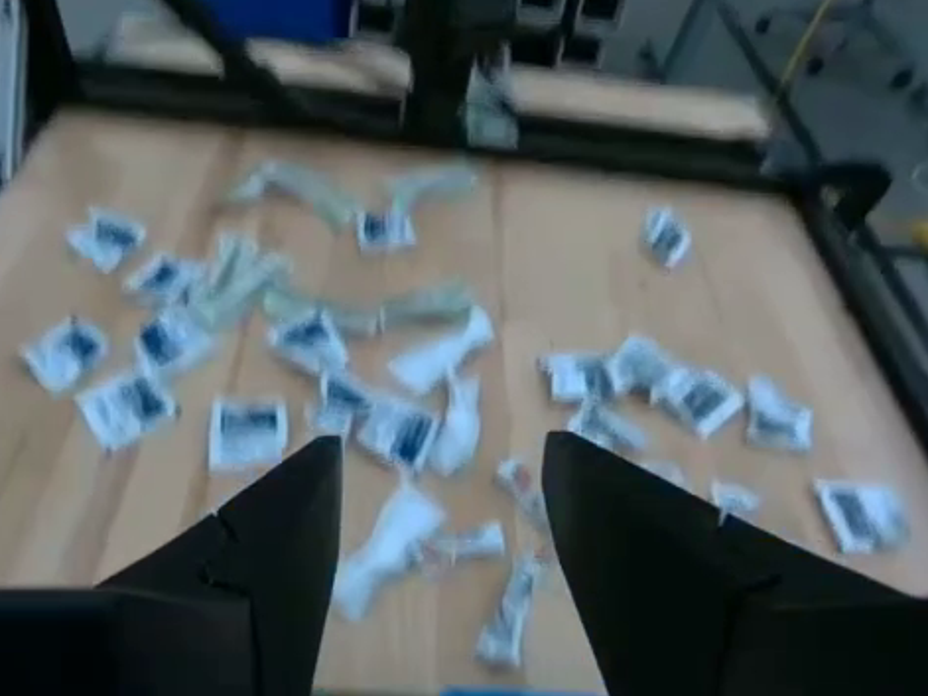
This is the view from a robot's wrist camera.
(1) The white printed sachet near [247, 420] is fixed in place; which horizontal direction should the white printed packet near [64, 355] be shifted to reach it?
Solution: right
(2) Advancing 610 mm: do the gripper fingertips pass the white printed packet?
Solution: Yes
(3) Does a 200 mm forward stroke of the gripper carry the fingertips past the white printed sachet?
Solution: No
